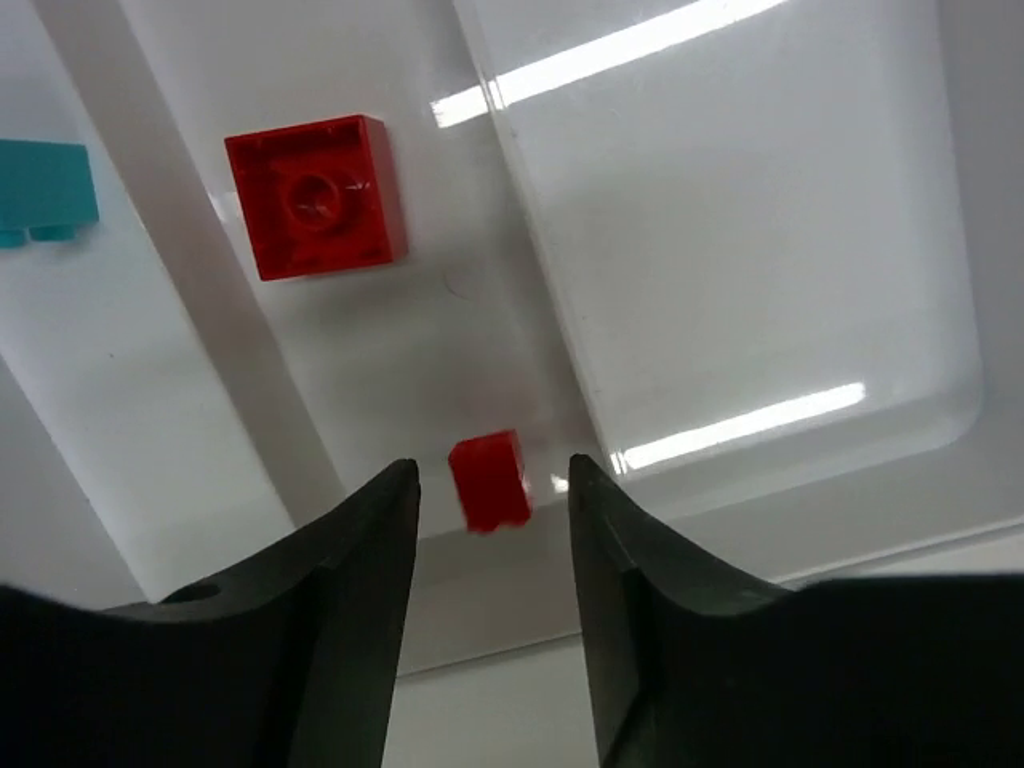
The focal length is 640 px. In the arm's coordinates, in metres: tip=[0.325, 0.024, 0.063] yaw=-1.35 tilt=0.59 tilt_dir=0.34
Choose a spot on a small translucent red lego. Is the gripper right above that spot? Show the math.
Small translucent red lego: pixel (317, 184)
Where the gripper would land: (507, 420)
Gap right in the image ≈ -0.041 m
Gap up in the image ≈ 0.065 m
Image right, in the arm's axes = (cos(yaw), sin(yaw)) = (cos(-1.35), sin(-1.35)) = (0.219, -0.976)
Image up, in the arm's axes = (-sin(yaw), cos(yaw)) = (0.976, 0.219)
Move = gap right × image right + gap up × image up = -0.041 × (0.219, -0.976) + 0.065 × (0.976, 0.219) = (0.054, 0.054) m
Target = tip + move = (0.325, 0.024) + (0.054, 0.054) = (0.379, 0.078) m
Length of the move = √(0.054² + 0.054²) = 0.076 m
Lined up (within 0.02 m)? 0.076 ≥ 0.02, so no
